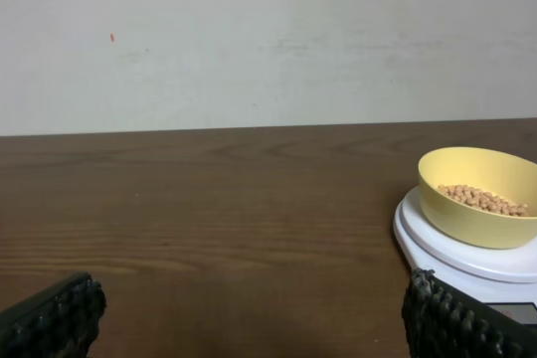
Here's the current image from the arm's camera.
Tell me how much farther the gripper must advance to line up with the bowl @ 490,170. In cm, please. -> 23.2 centimeters forward.
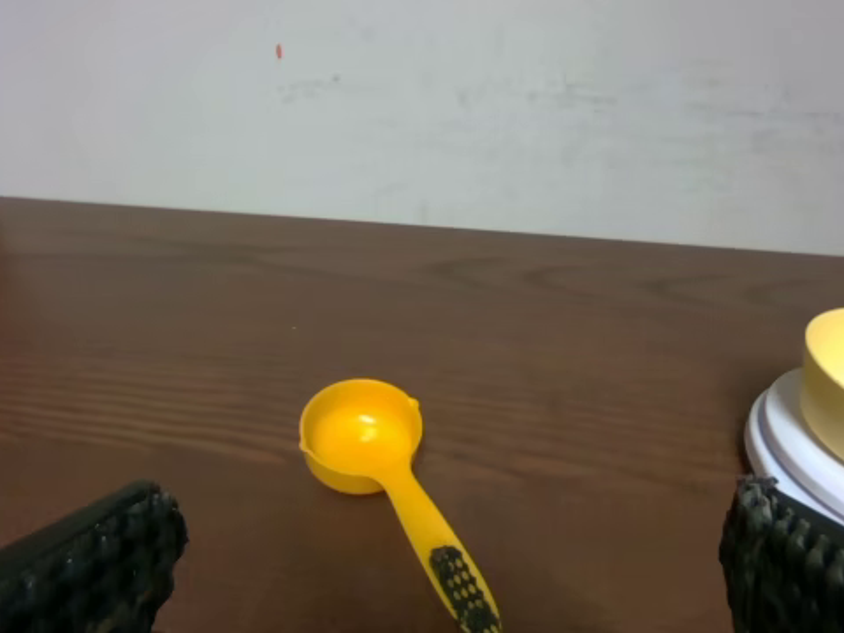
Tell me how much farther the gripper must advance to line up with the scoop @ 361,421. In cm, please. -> 19.7 centimeters forward.
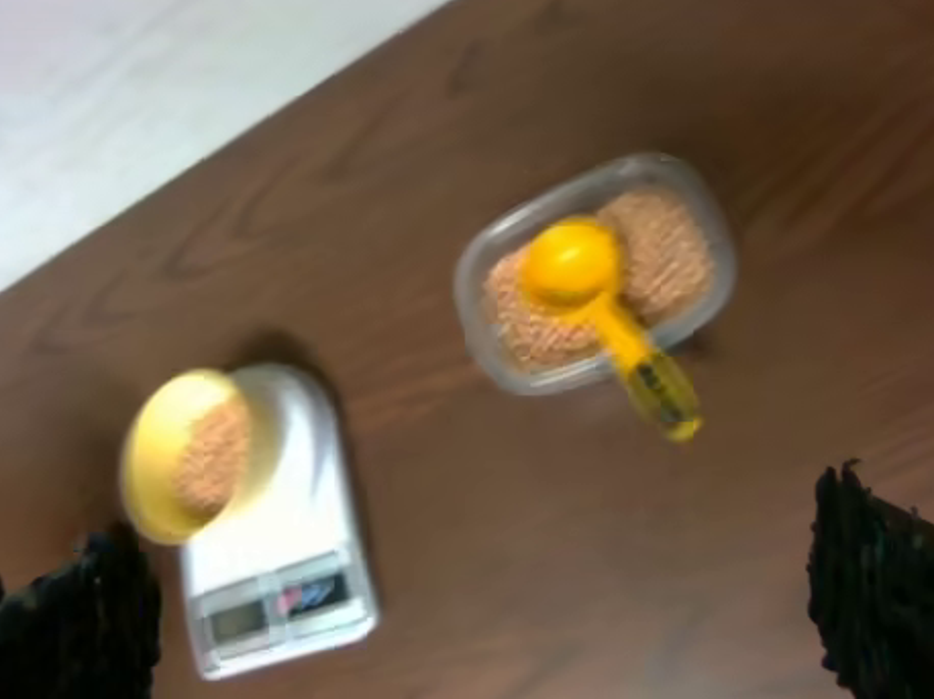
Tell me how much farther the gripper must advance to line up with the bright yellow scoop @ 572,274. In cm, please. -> 33.0 centimeters forward.
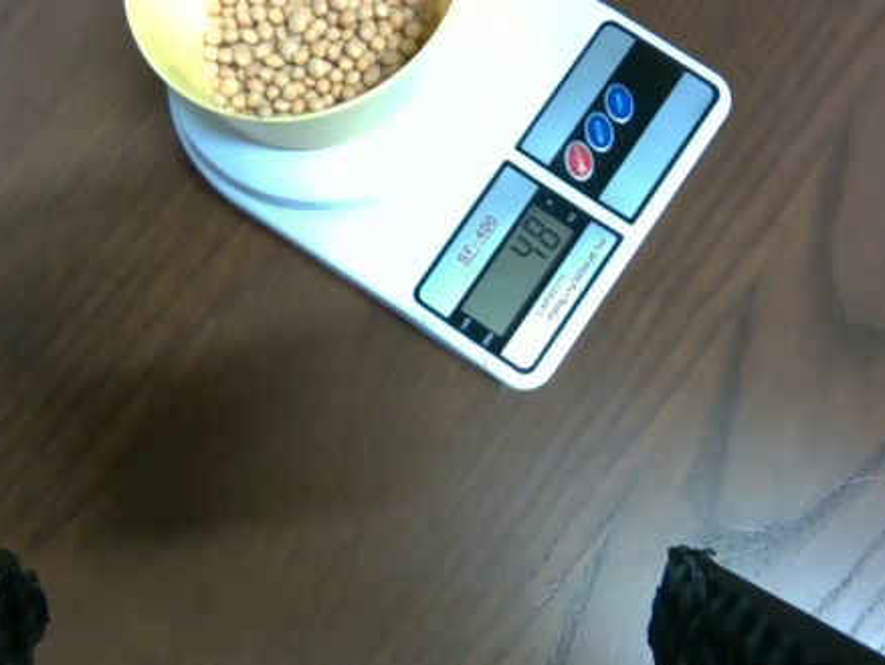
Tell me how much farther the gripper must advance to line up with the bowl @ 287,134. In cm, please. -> 17.2 centimeters forward.
